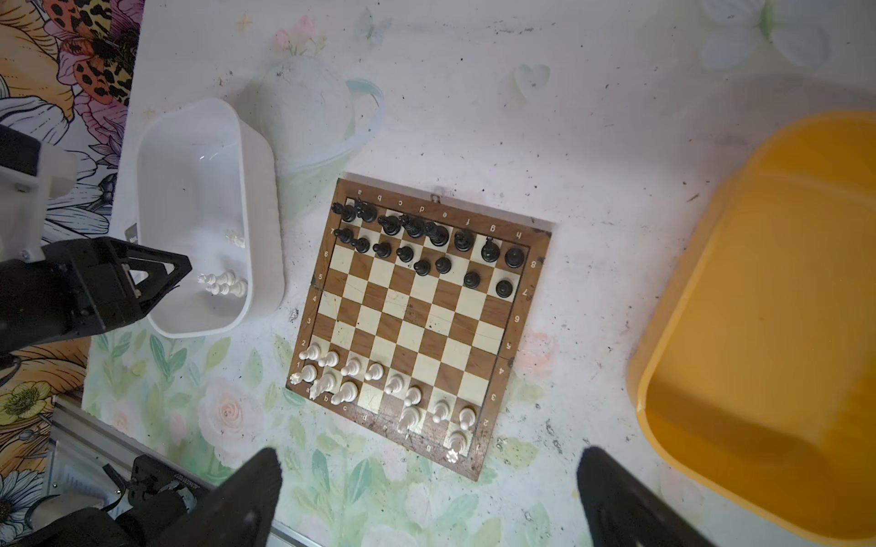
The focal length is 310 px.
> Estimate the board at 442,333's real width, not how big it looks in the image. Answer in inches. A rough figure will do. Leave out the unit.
9
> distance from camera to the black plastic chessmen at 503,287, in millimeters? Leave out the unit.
294
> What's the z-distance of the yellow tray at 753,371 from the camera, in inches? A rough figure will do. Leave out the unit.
10
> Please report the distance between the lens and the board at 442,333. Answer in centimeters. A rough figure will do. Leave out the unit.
31
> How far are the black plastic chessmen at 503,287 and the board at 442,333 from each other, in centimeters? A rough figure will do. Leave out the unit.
7
